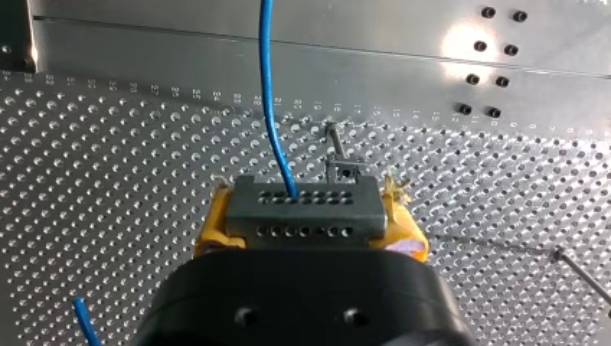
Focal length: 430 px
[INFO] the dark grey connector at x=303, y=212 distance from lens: 4.6 inches
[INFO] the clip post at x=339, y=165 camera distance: 12.8 inches
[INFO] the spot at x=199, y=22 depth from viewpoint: 15.7 inches
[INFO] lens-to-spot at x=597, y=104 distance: 17.1 inches
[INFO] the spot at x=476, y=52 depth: 16.3 inches
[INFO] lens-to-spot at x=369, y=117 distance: 17.1 inches
